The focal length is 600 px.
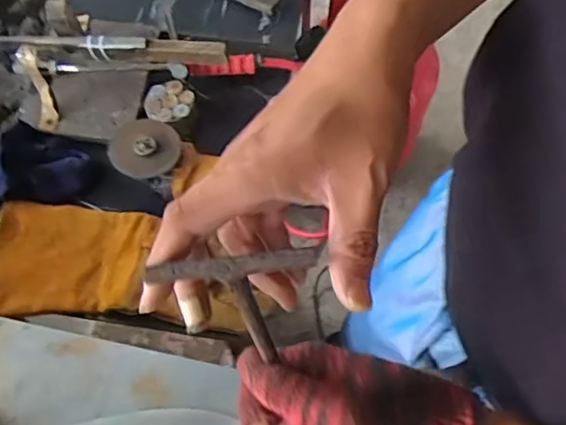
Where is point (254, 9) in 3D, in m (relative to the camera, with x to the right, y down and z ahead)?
(-0.048, -0.343, 1.006)

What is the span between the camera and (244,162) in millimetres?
270

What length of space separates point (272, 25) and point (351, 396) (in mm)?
791

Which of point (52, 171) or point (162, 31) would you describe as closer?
point (52, 171)

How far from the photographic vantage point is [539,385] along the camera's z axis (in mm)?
333

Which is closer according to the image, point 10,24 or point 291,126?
point 291,126

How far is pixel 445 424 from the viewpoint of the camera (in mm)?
337

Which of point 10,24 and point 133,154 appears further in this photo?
point 10,24

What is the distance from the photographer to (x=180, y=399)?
23.50 inches

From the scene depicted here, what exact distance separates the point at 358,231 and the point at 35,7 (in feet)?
5.30

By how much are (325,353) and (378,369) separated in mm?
34

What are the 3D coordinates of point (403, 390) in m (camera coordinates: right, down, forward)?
(0.069, 0.102, 0.342)

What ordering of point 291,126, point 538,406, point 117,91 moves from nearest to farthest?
point 291,126
point 538,406
point 117,91

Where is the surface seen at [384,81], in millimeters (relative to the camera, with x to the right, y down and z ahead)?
(48, -62, 281)

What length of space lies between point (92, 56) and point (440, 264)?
637 millimetres

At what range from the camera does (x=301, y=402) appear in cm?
32.4

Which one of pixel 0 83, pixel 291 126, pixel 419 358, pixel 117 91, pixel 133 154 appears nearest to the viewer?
pixel 291 126

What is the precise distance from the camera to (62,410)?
598 millimetres

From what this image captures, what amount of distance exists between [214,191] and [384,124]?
0.09m

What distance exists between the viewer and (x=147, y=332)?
821 millimetres

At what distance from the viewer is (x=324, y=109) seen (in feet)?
0.89

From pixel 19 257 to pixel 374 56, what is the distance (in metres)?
0.69

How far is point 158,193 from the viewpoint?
856 millimetres
